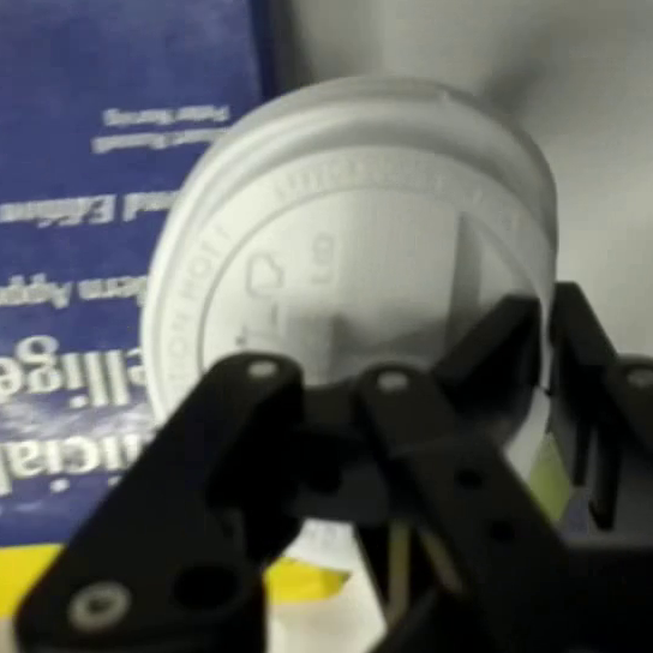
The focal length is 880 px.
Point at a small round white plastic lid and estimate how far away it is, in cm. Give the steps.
Location: (360, 223)
Edges: (150, 270), (552, 189)
Apparent size = sqrt((552 - 150)^2 + (270 - 189)^2) = 410 px
Physical size ≈ 7.9 cm
Distance from the camera = focal length * physical size / apparent size = 880 * 7.9 / 410 = 17.0 cm
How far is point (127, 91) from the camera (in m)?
0.22
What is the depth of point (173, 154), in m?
0.22
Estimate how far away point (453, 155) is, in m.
0.16
